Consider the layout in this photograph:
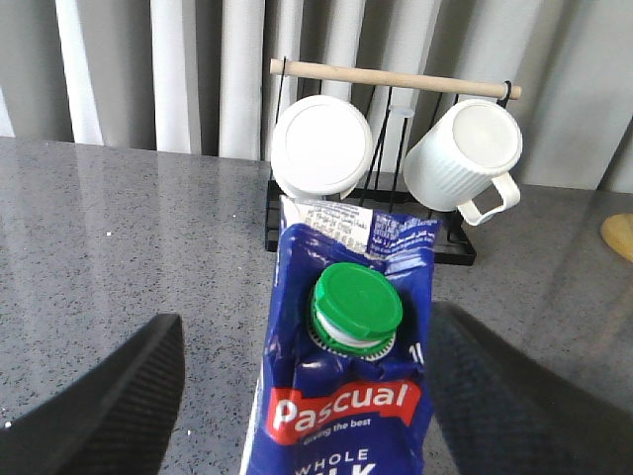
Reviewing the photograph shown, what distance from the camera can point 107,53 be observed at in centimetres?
58.1

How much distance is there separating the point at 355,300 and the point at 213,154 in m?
0.554

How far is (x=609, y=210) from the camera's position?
64.7cm

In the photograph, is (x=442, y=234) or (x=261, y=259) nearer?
(x=261, y=259)

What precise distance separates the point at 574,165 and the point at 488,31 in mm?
237

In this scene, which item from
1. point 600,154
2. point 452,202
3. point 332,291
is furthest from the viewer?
point 600,154

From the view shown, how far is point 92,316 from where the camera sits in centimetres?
39.3

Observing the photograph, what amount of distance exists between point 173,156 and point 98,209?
146 mm

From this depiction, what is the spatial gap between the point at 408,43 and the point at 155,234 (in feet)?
1.177

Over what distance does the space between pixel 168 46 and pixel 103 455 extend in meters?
0.561

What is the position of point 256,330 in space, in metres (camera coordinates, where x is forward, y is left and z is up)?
(0.400, 0.050, -0.094)

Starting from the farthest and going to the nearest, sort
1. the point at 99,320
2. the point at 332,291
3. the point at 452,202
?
the point at 452,202, the point at 99,320, the point at 332,291

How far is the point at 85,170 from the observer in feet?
1.911

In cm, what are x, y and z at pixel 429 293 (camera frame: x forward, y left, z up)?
(16.2, -3.7, -2.6)

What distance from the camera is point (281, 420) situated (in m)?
0.151

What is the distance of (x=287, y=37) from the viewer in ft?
1.823

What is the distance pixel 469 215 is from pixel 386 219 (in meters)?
0.316

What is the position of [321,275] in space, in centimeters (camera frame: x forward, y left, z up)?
(15.7, -0.2, -1.9)

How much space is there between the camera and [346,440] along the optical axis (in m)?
0.168

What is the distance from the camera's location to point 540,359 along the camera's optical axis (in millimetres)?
410

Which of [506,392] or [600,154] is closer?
[506,392]

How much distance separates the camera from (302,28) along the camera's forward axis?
560mm

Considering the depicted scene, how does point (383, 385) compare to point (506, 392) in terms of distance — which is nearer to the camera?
point (506, 392)
